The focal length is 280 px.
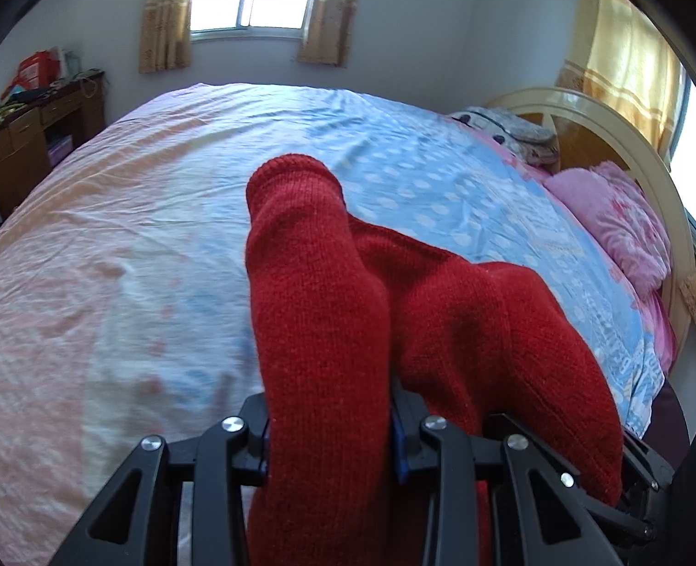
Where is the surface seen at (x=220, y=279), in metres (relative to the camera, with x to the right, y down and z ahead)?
(-0.106, -0.004, 0.218)

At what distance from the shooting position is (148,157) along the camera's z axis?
0.334m

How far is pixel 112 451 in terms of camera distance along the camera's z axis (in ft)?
0.338

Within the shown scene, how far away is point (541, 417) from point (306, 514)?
90mm

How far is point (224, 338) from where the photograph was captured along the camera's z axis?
181 mm

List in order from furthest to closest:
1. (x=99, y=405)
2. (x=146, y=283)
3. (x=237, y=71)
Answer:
(x=237, y=71), (x=146, y=283), (x=99, y=405)

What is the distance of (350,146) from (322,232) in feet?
1.520

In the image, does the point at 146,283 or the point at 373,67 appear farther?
the point at 373,67

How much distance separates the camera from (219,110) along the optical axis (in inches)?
23.27

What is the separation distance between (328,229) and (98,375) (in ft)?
0.616

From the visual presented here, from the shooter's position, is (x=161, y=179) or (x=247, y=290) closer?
(x=247, y=290)

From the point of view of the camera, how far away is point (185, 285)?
0.672 ft

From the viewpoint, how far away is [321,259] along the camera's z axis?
3.87 inches

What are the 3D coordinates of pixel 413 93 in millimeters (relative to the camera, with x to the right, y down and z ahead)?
(538, -1507, 1836)

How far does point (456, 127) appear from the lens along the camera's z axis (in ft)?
3.484

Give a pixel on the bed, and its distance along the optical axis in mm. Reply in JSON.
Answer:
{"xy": [112, 243], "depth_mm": 215}

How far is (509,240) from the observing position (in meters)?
0.389

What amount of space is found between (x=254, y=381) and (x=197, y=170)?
0.326m
